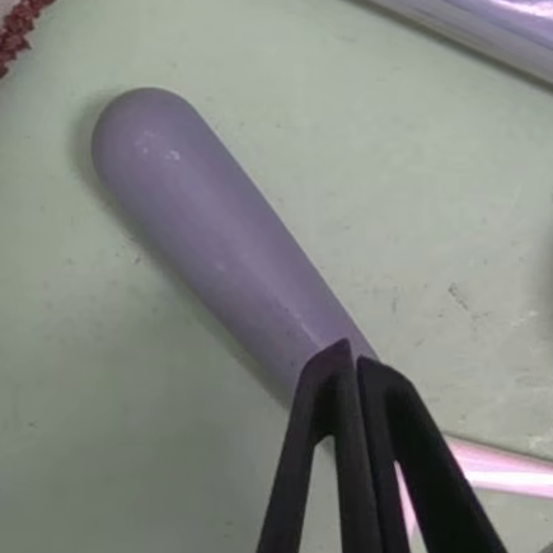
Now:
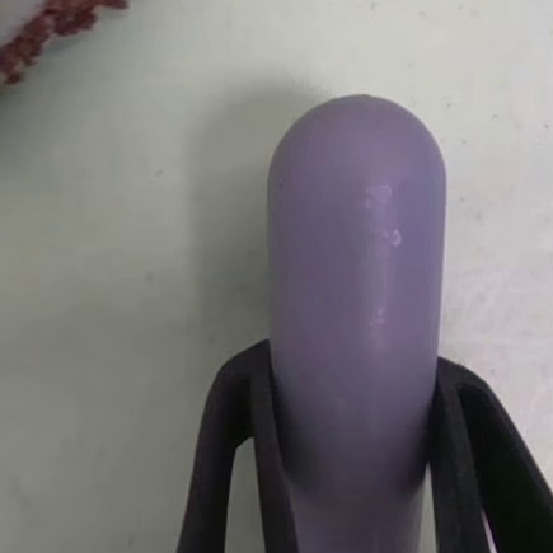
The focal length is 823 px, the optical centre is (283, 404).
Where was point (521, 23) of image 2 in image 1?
[283, 57]
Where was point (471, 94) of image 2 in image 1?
[256, 114]
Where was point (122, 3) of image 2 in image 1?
out of view
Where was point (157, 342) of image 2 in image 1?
[59, 333]
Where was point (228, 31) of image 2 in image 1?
[73, 100]
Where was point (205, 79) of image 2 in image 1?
[62, 136]
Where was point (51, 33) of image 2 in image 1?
out of view
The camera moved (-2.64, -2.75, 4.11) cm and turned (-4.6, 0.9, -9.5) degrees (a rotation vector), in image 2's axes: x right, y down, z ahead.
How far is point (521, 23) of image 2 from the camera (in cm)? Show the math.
Same point in image 1: (283, 57)
Lens distortion: small
With the camera's turn undone = (283, 57) rotated by (4.6, -0.9, 9.5) degrees = (335, -19)
Shift in x = 335 - 521 = -186 px
Pixels from centre = 335 - 283 = 52 px
Depth = (focal length * move right - pixels from centre * move ahead) / shift = (823 * (-2.64) - 52 * 4.11) / (-186) = (-2172.72 - 213.72) / (-186) = -2386.44 / (-186) = 12.8 cm
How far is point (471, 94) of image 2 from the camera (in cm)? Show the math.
Same point in image 1: (256, 114)
Lens distortion: small
With the camera's turn undone = (256, 114) rotated by (4.6, -0.9, 9.5) degrees = (297, 36)
Shift in x = 297 - 471 = -174 px
Pixels from centre = 297 - 283 = 14 px
Depth = (focal length * move right - pixels from centre * move ahead) / shift = (823 * (-2.64) - 14 * 4.11) / (-174) = (-2172.72 - 57.54) / (-174) = -2230.26 / (-174) = 12.8 cm
